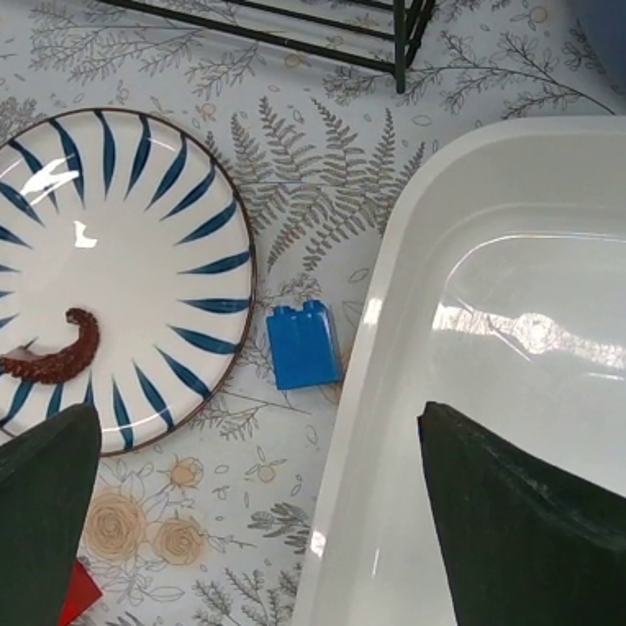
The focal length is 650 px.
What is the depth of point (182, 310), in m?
0.368
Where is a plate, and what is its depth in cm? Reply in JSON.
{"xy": [105, 213], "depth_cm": 38.2}
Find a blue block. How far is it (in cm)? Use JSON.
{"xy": [305, 351], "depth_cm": 32.5}
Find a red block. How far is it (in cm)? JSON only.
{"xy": [84, 594], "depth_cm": 36.2}
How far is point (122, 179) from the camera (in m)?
0.380
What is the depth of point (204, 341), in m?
0.362
